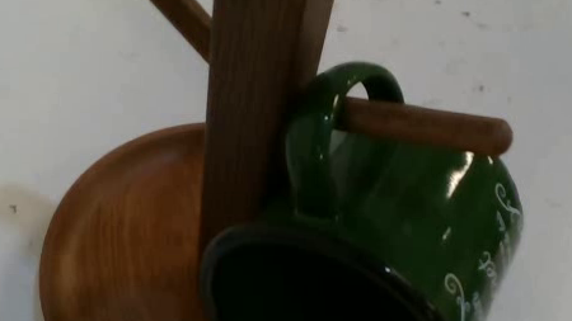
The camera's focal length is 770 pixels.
straight-line distance the mug near [398, 281] to the post near [265, 78] = 63 millimetres
the peg len = 46 millimetres
the peg depth from viewpoint = 193 millimetres
the post distance from lens = 197 millimetres
